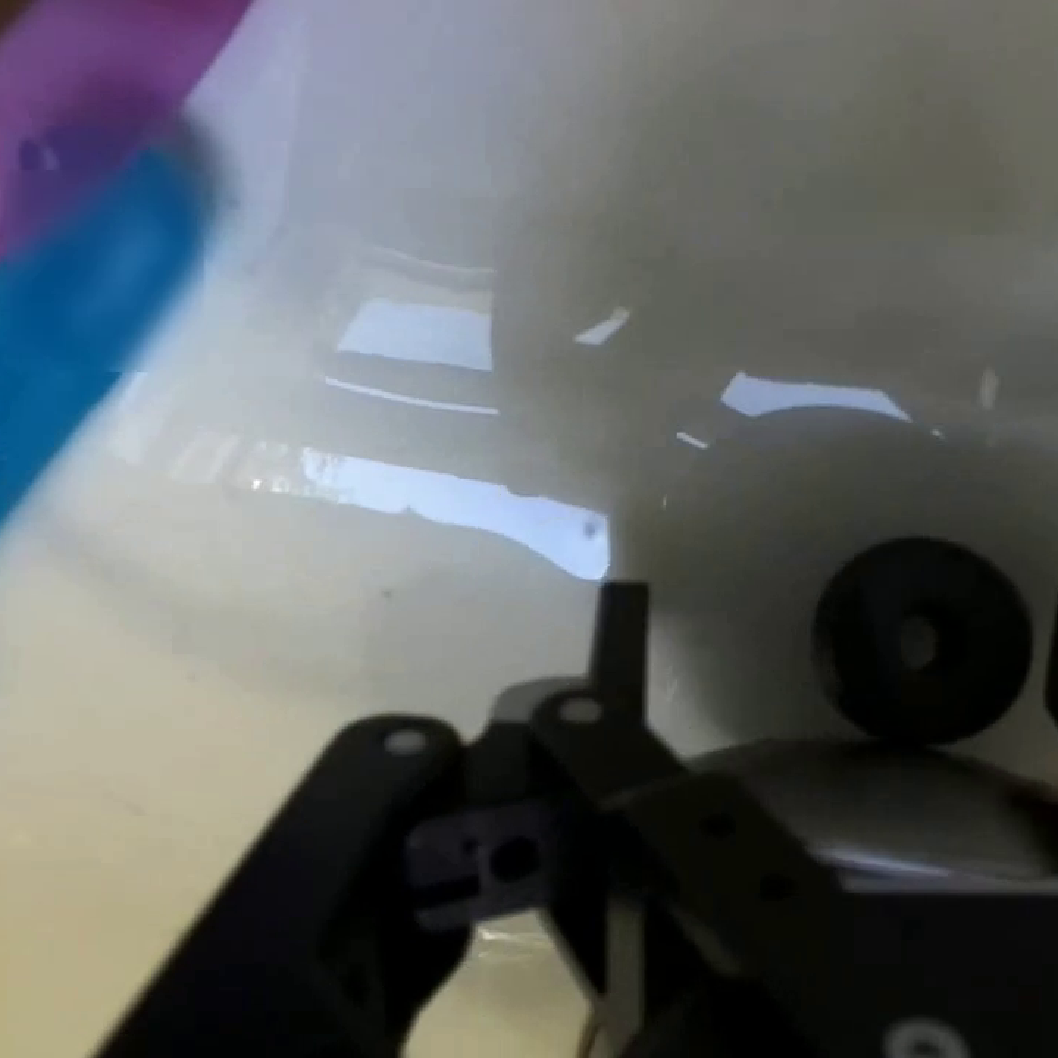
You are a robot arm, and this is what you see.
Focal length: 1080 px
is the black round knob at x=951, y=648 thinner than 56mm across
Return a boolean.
True
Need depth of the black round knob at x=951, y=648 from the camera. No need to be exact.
Roughly 0.17m.
